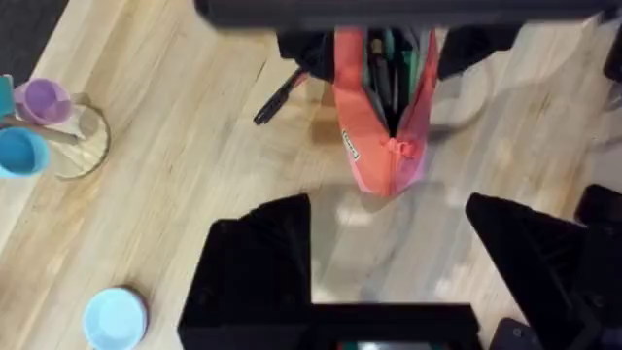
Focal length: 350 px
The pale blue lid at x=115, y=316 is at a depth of 44 centimetres.
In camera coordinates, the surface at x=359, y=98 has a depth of 36 centimetres.
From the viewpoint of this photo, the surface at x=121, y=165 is 48 centimetres away.
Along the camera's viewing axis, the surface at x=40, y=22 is 156 centimetres out.
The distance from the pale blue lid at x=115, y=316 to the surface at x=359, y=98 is 40 centimetres.
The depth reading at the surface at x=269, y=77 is 46 centimetres.
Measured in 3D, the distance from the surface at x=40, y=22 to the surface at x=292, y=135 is 173 centimetres.
